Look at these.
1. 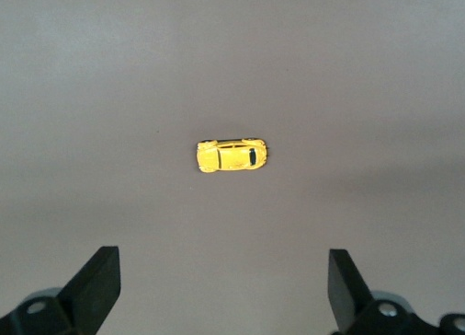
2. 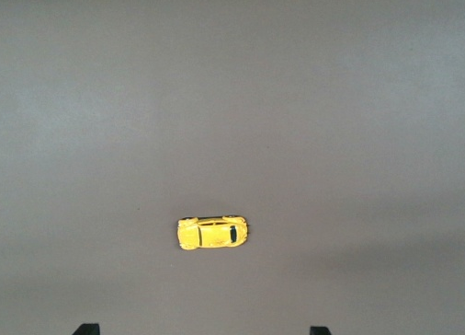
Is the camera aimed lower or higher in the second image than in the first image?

higher

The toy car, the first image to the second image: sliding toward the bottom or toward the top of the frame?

toward the bottom

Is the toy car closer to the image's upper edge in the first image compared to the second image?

yes

